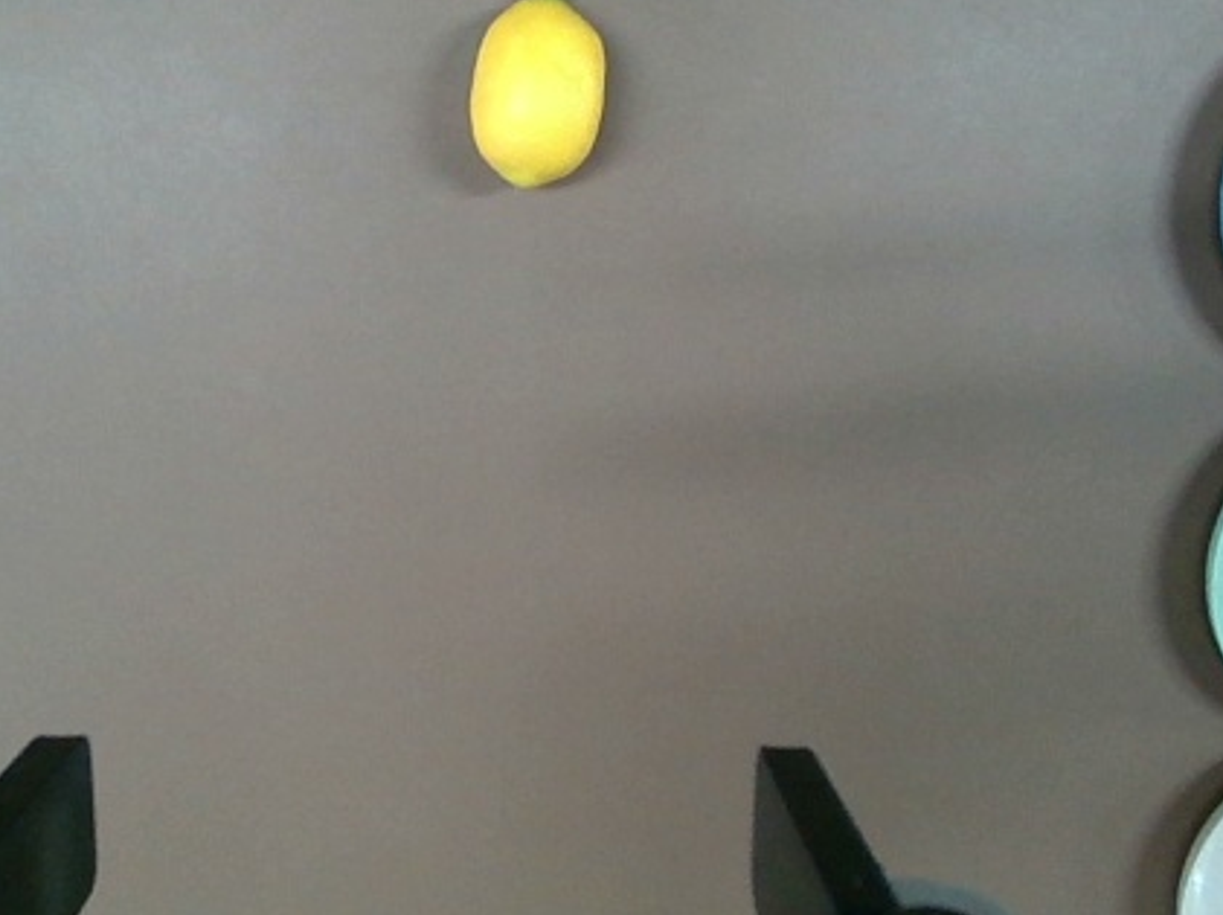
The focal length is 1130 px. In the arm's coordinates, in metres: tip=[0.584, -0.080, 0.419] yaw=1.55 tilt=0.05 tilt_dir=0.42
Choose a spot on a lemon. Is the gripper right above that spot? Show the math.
Lemon: at (535, 100)
Spot straight below the gripper: (461, 390)
Error right in the picture ≈ 0.037 m
Error up in the picture ≈ 0.138 m
Picture right, in the arm's axes = (cos(yaw), sin(yaw)) = (cos(1.55), sin(1.55)) = (0.021, 1.000)
Picture up, in the arm's axes = (-sin(yaw), cos(yaw)) = (-1.000, 0.021)
Move = error right × picture right + error up × picture up = 0.037 × (0.021, 1.000) + 0.138 × (-1.000, 0.021) = (-0.137, 0.040) m
New position = tip + move = (0.584, -0.080) + (-0.137, 0.040) = (0.447, -0.040) m
Length of the move = √((-0.137)² + 0.040²) = 0.143 m
Lined up (within 0.02 m)? 0.143 ≥ 0.02, so no
